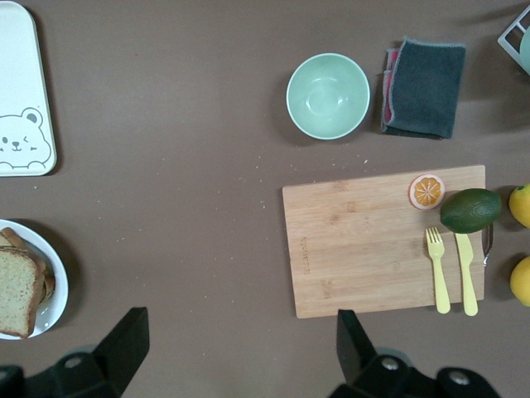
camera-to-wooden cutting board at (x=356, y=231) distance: 0.537 meters
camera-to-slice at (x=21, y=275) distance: 0.524 meters
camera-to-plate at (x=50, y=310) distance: 0.569 meters
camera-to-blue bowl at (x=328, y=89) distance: 0.495 meters
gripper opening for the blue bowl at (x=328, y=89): 0.119 meters
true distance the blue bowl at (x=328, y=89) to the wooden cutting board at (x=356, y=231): 0.235 meters
